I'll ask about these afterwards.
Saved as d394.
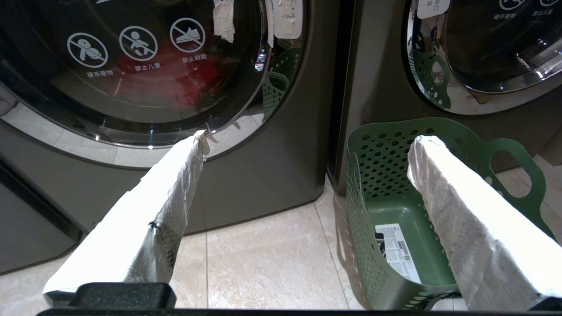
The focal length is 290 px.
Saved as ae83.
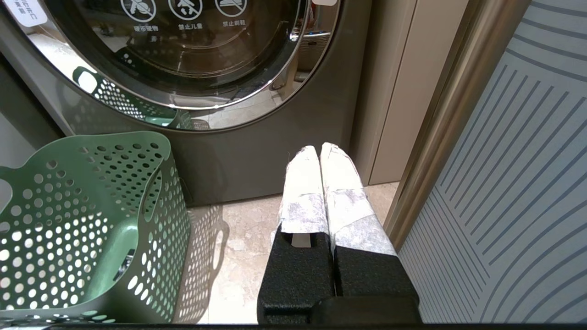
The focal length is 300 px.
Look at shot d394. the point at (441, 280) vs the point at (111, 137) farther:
the point at (441, 280)
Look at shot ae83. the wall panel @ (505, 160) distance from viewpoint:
27.8 centimeters
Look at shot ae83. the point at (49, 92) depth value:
56.6 centimeters
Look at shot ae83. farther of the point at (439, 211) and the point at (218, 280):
the point at (218, 280)
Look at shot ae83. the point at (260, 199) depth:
90.0 centimeters
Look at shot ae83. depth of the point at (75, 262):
67.4 centimeters
